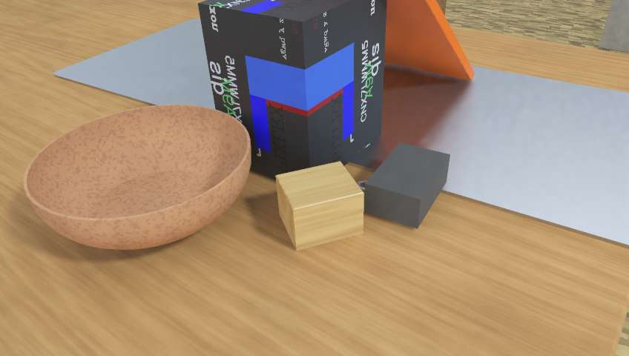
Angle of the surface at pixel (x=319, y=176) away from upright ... 90°
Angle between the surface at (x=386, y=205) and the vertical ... 0°
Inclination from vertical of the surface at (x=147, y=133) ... 25°
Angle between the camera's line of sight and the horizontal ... 34°
